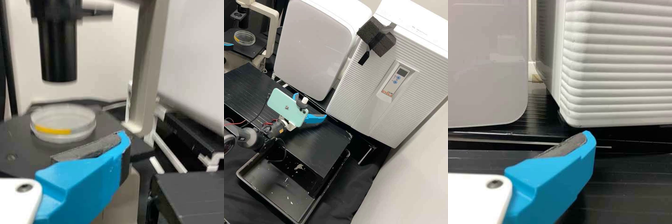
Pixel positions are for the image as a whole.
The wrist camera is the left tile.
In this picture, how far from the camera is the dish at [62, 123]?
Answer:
About 10.7 inches.
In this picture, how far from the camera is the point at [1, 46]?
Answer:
About 33.8 inches.
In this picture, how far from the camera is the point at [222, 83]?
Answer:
About 12.2 inches.
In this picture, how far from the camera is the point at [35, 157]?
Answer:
About 9.3 inches.
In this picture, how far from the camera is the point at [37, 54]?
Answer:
About 36.0 inches.
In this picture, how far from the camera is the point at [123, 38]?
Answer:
About 38.7 inches.
